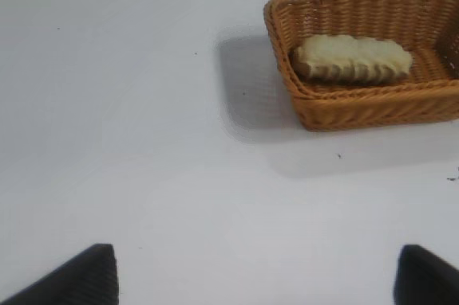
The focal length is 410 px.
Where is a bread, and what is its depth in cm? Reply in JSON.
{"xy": [352, 60], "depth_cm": 44.3}
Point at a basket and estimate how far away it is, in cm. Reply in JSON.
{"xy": [383, 111], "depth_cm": 40.8}
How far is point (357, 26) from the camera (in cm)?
50.4
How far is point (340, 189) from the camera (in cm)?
39.7
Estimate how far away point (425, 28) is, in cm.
51.2
